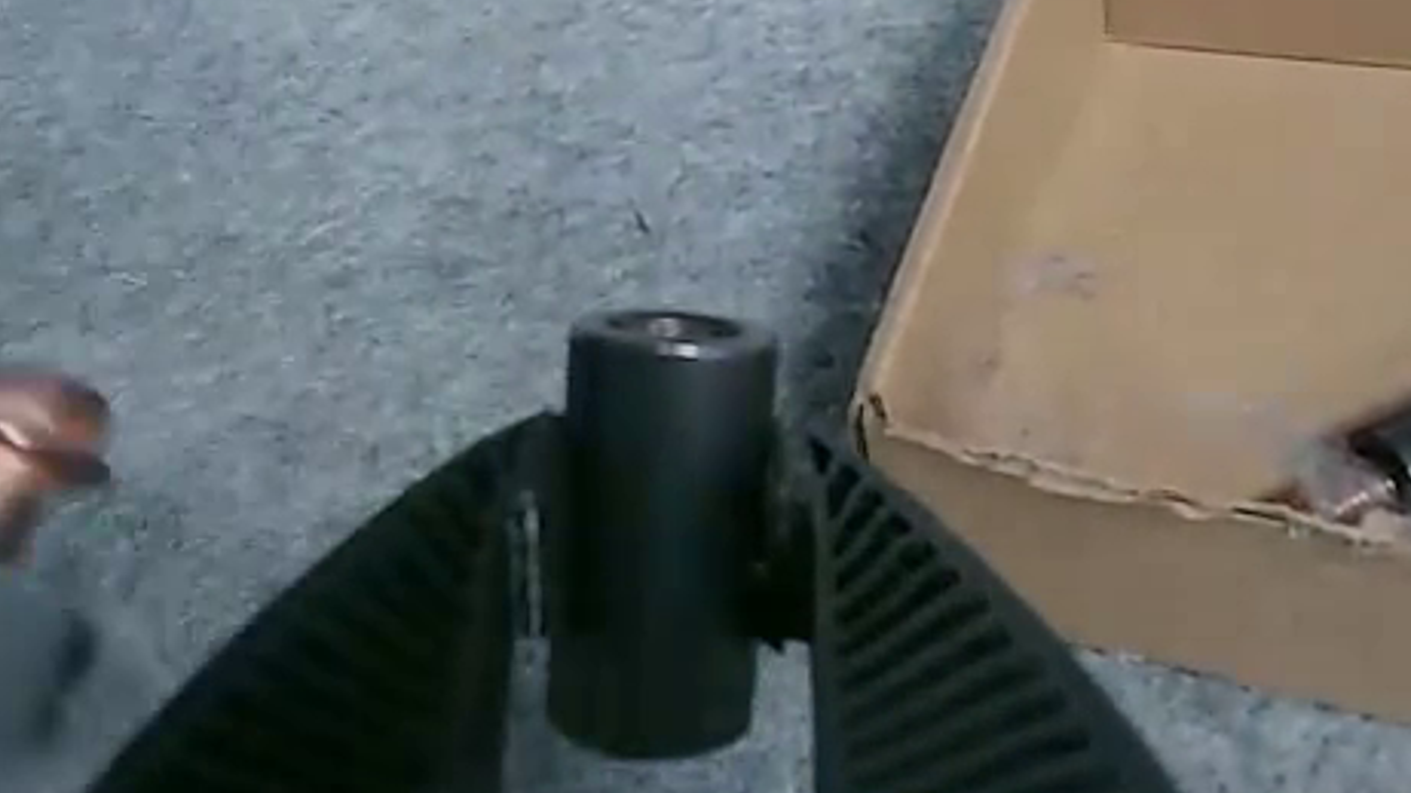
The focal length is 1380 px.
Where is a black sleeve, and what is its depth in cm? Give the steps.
Location: (662, 534)
Edge pixels: (644, 757), (692, 312)
Size in the image = sqrt((692 - 644)**2 + (757 - 312)**2) = 448 px
Physical size ~ 3.9 cm
Distance = focal length * physical size / size in the image = 1380 * 3.9 / 448 = 12.0 cm
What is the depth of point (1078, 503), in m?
0.183
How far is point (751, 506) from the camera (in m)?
0.123
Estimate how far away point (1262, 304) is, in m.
0.254
